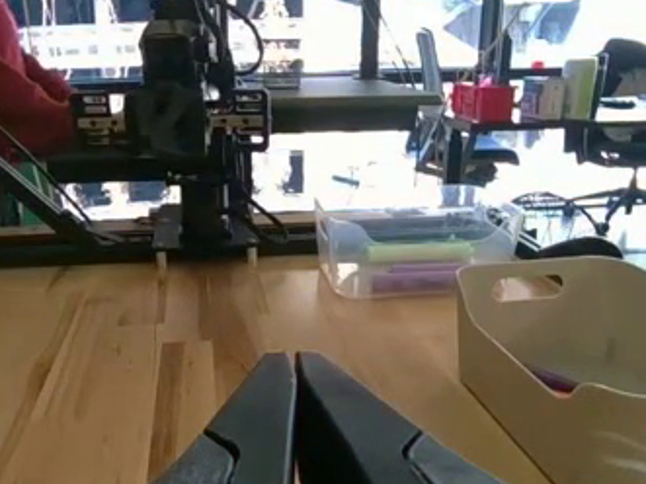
Q: Please tell me whether point (x=108, y=451) or point (x=594, y=196) is farther from the camera. Return JSON.
A: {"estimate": "point (x=594, y=196)"}
Q: between point (x=486, y=108) and point (x=627, y=381) which is further from camera
Return JSON.
A: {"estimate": "point (x=486, y=108)"}
Q: How much distance lies between point (x=627, y=381) and point (x=594, y=196), point to point (mm)? Return JSON.
A: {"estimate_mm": 3499}
Q: Give the depth of point (x=424, y=330) relative to the camera. [mm] Return JSON.
A: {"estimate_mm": 580}
Q: How far off is point (x=412, y=112) from whoever took this picture (mm)? Return JSON.
A: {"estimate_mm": 1193}
